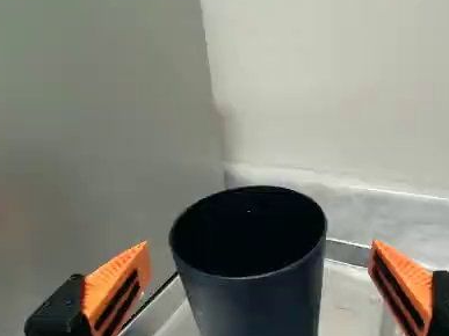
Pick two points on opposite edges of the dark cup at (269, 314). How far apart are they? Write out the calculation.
Real size ≈ 6.8 cm
Edge pixels: (192, 308), (316, 318)
Size in pixels = sqrt((316 - 192)^2 + (318 - 308)^2) = 124 px
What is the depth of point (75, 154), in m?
0.202
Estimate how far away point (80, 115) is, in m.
0.201
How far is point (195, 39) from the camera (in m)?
0.297
